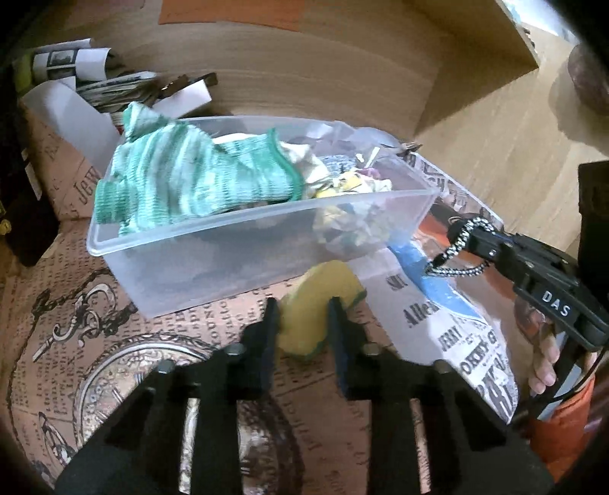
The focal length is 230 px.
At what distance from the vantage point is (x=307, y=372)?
0.413 feet

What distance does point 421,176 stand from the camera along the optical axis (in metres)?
0.199

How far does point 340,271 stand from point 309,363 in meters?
0.061

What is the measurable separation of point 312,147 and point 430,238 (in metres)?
0.192

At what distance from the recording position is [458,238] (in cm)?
13.8

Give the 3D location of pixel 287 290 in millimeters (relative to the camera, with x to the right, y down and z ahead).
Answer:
(-12, 33, 170)

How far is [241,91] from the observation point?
0.967ft

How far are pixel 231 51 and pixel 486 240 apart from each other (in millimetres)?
379

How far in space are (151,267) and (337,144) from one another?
269 mm

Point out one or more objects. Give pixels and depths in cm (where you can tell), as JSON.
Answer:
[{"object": "green underside", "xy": [311, 355], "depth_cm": 12.1}, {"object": "clear plastic box", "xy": [228, 225]}, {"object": "green striped cloth", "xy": [190, 179], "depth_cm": 10.7}]

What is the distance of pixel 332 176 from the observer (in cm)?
18.5

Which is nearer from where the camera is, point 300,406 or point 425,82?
point 300,406

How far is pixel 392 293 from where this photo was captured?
188 millimetres

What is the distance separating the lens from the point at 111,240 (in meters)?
0.073

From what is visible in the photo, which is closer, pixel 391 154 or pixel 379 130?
pixel 391 154

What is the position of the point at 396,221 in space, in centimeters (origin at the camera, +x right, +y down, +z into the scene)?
(8.0, -2.2, 19.3)

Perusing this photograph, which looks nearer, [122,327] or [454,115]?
[122,327]

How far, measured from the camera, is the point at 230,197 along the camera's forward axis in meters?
0.108
